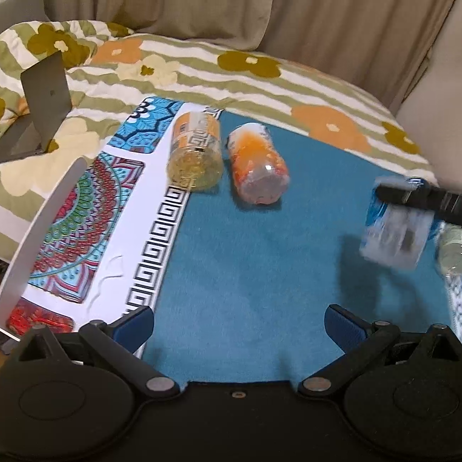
Operator: Tell me the width of the orange cup at (258, 164) in the real world. Use cm.
Robot: 5.8 centimeters
Operator: Work out which of the flowered bedspread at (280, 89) and the yellow cup at (196, 150) is closer to the camera.
Robot: the yellow cup
Operator: The grey laptop or the orange cup at (258, 164): which one is nearer the camera?
Robot: the orange cup
Operator: Compute the depth of the mat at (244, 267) in camera coordinates. Use cm.
Robot: 26.3 centimeters
